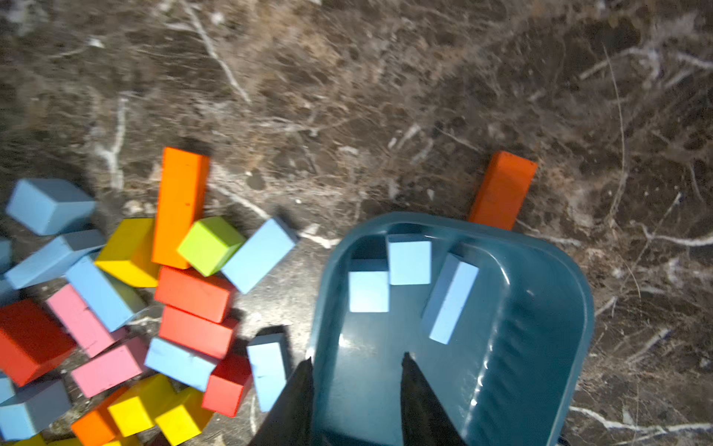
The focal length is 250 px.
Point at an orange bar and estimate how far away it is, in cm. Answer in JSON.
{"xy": [184, 175], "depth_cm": 19.7}
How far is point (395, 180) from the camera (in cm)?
20.6
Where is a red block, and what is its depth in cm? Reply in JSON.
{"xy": [231, 377], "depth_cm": 21.0}
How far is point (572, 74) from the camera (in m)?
0.190
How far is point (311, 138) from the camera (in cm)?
20.3
